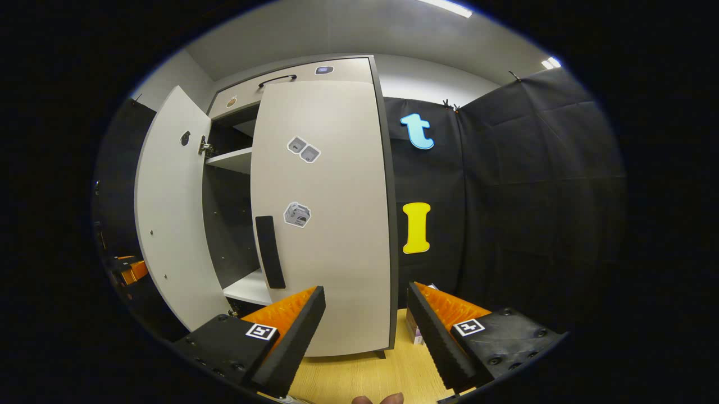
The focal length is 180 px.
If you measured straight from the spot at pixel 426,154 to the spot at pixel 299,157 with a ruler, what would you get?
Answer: 835 mm
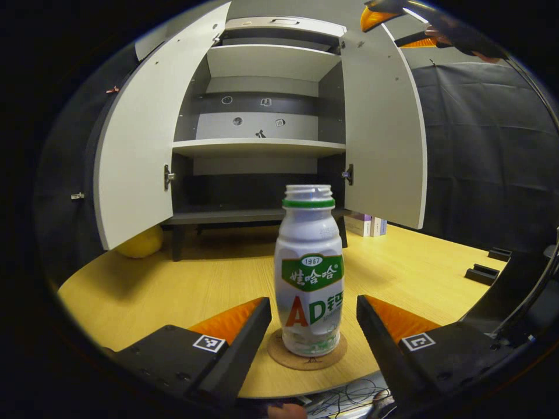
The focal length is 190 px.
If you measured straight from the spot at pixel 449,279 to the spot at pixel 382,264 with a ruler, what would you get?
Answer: 185 mm
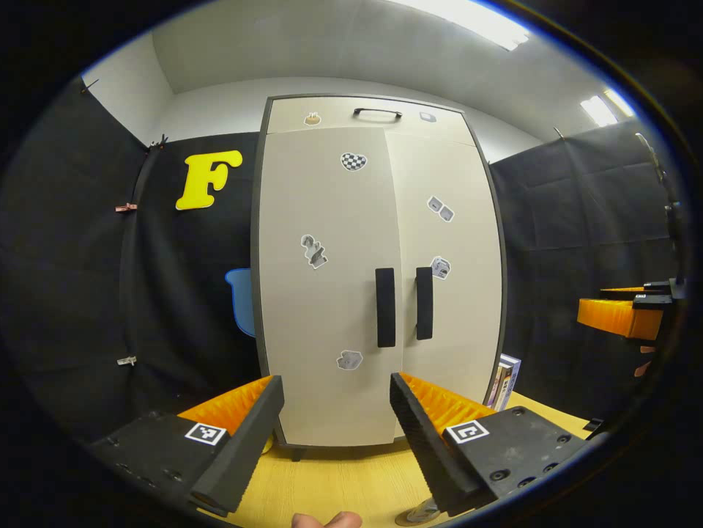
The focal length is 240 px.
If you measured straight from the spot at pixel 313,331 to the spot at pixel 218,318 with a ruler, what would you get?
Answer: 651 mm
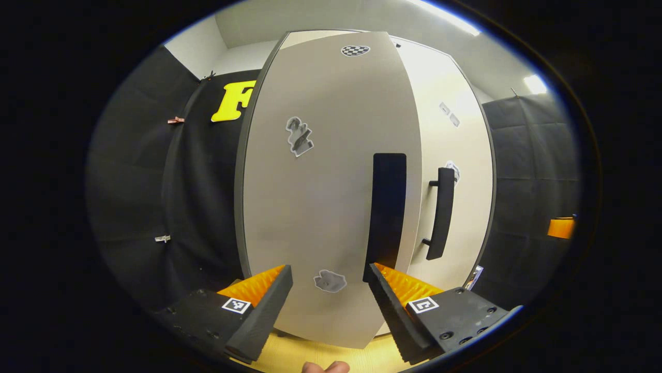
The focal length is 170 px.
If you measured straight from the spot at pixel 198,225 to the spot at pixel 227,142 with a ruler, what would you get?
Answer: 523 mm
